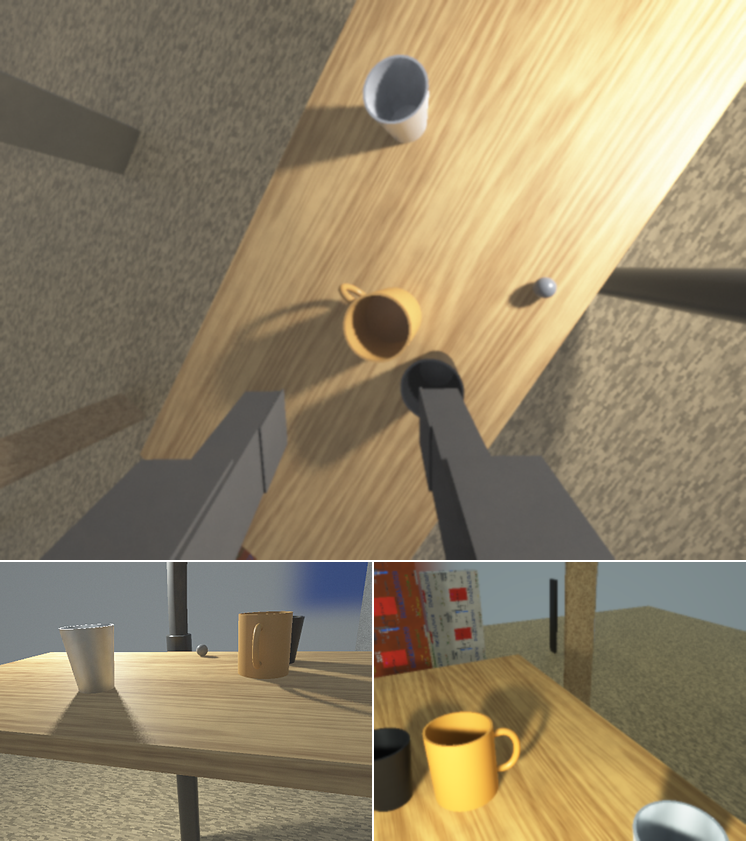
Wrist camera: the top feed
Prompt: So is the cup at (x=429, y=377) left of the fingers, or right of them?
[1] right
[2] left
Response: 1

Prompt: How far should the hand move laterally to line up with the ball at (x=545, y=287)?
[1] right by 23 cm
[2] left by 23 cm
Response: 1

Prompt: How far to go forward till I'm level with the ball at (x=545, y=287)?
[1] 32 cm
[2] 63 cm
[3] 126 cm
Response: 1

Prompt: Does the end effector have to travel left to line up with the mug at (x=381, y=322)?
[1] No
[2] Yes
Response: 1

